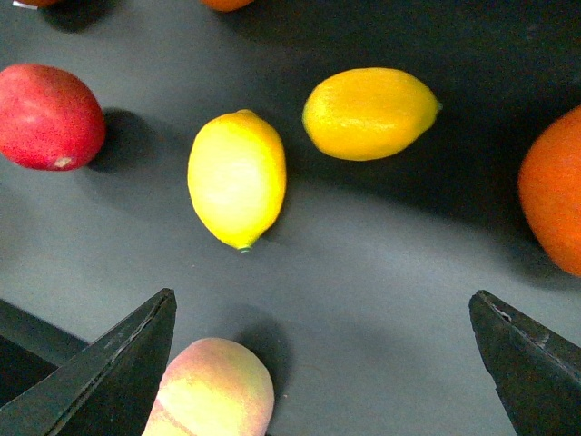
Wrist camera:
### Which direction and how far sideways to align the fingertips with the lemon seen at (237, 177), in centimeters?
4.0 left

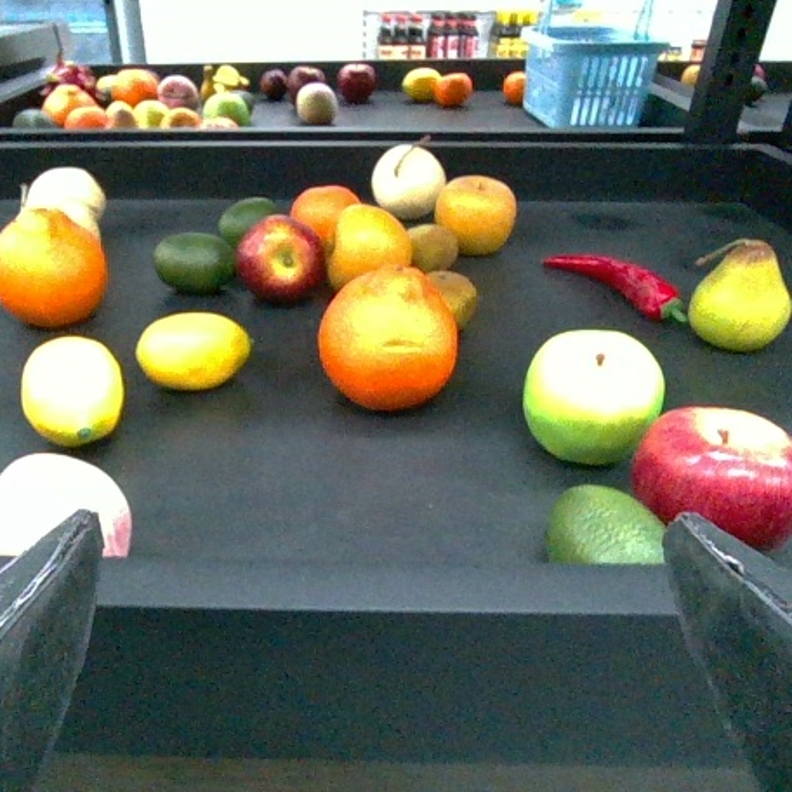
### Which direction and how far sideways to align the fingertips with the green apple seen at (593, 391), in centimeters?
15.2 right

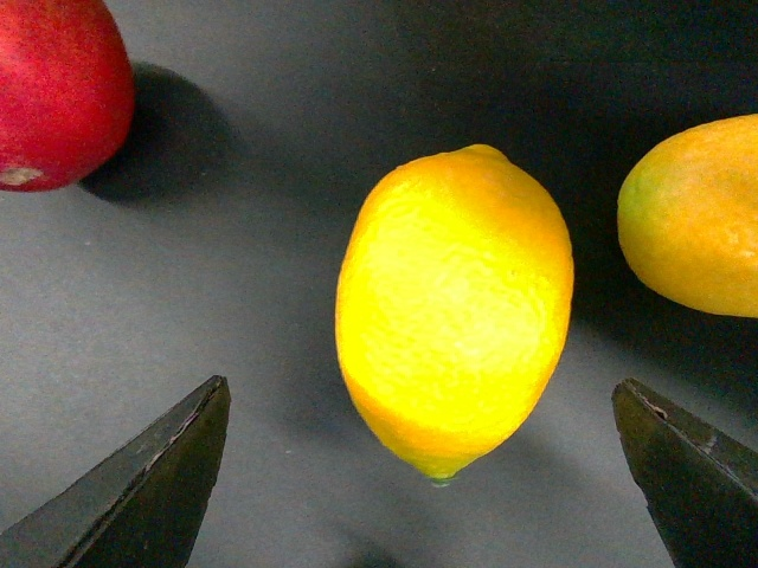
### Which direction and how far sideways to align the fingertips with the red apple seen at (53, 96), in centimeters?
10.4 left

